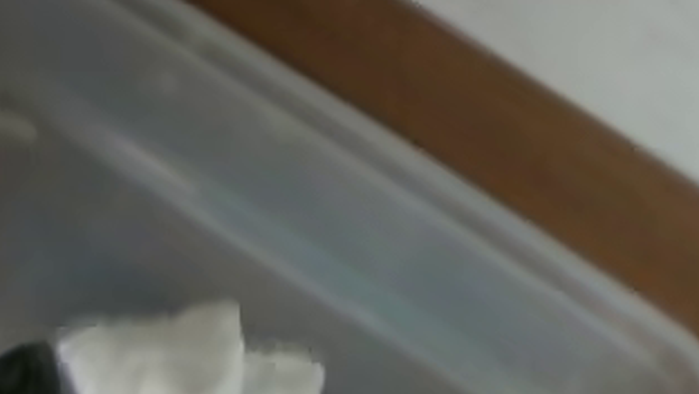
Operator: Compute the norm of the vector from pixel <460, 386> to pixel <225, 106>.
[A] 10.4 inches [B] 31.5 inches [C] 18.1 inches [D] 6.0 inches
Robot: [D] 6.0 inches
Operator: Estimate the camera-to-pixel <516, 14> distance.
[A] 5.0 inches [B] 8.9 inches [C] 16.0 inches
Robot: [C] 16.0 inches
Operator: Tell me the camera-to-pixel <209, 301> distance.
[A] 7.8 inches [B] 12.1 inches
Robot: [B] 12.1 inches
